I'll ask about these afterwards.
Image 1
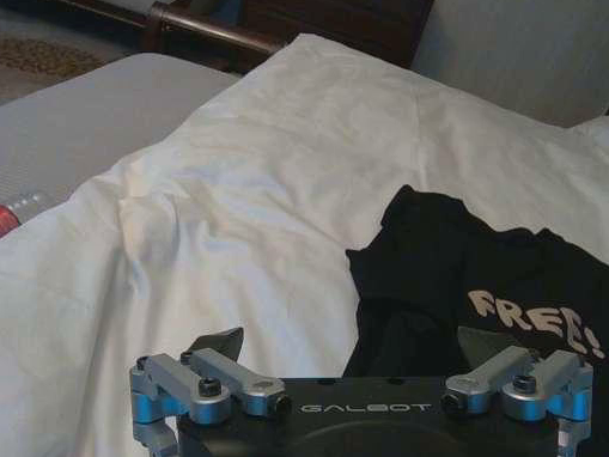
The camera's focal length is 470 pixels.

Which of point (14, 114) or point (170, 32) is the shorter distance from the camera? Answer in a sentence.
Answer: That's point (14, 114).
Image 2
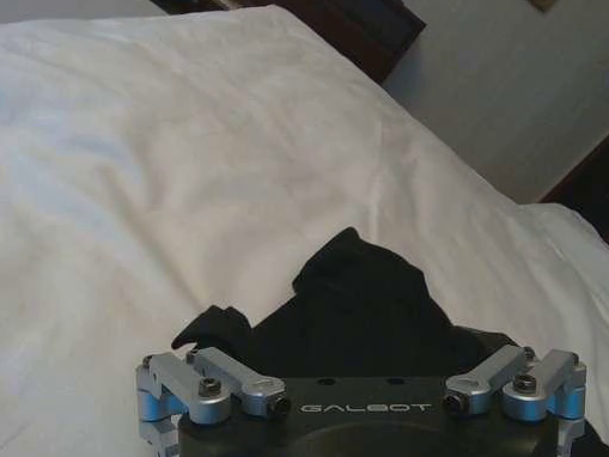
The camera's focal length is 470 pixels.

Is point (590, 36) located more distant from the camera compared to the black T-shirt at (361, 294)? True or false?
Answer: true
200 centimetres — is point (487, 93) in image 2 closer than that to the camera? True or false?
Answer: false
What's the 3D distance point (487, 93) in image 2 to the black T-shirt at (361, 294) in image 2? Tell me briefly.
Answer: ~324.6 centimetres
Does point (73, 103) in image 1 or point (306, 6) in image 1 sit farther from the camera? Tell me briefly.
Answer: Point (306, 6) in image 1, I'd say.
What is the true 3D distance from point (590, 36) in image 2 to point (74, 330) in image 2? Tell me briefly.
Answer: Roughly 361.0 centimetres.
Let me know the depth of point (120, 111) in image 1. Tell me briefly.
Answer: Maybe 114.7 centimetres.
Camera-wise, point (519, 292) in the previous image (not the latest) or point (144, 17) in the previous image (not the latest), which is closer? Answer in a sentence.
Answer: Point (519, 292) in the previous image (not the latest) is in front.
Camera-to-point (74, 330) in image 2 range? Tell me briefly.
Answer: About 21.8 centimetres.
